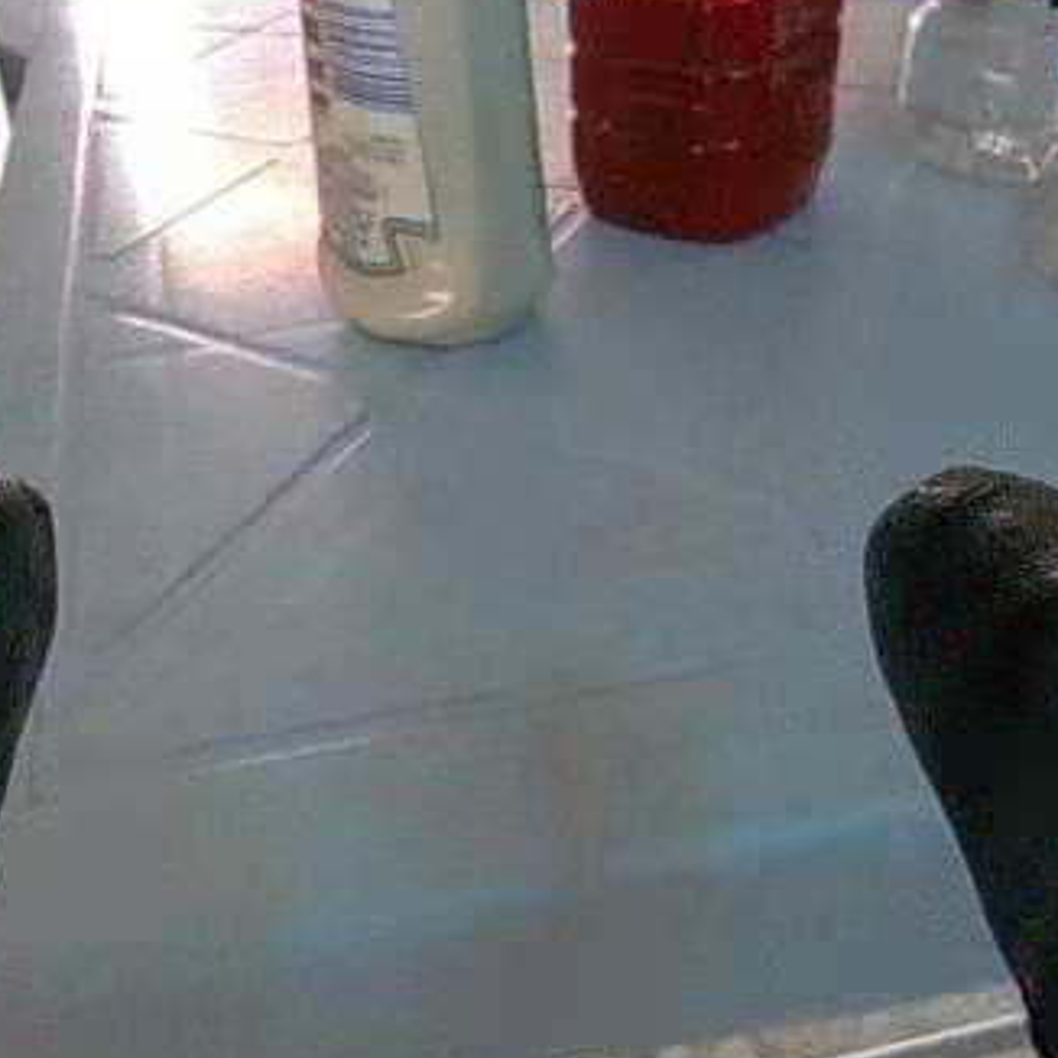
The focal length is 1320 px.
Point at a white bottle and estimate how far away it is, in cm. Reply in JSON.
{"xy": [417, 24], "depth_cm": 24.6}
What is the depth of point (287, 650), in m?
0.216
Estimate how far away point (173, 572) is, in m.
0.235
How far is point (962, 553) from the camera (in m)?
0.089
